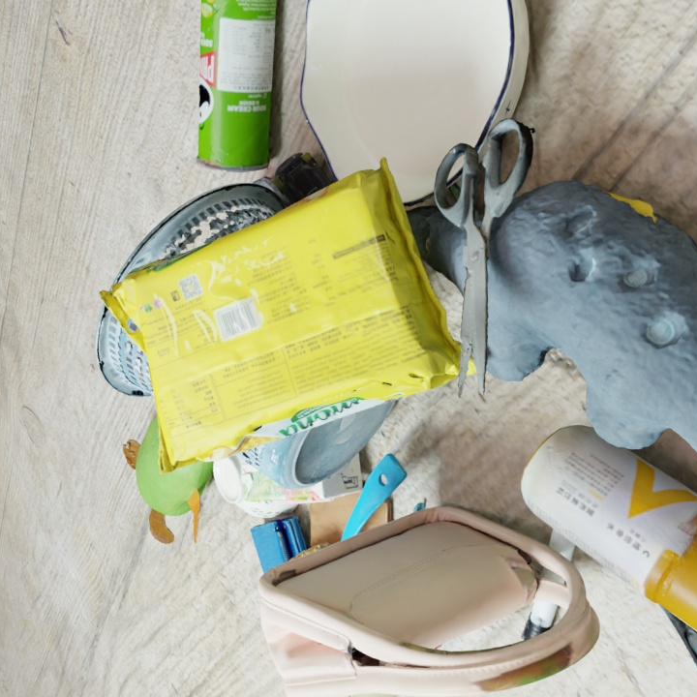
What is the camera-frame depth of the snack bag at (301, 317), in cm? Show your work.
Edge pixels: (149, 376), (426, 272)
Real size across the view ≈ 20.6 cm
Size in pixels = √((426 - 149)² + (376 - 272)²) = 296 px
Focal length ≈ 890 px
Depth = focal length × real size / size in pixels = 890 × 20.6 / 296 = 61.9 cm
